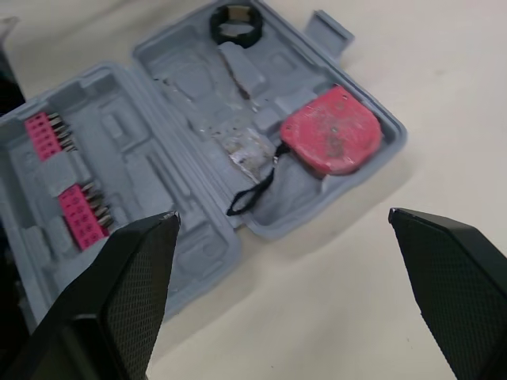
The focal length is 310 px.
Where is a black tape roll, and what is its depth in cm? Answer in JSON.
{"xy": [233, 12], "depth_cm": 27.0}
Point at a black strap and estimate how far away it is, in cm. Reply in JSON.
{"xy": [257, 190], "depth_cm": 19.3}
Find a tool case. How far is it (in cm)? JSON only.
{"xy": [150, 123], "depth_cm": 22.8}
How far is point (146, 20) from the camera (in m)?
0.30
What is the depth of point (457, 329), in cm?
6.9
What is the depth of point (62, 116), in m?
0.25
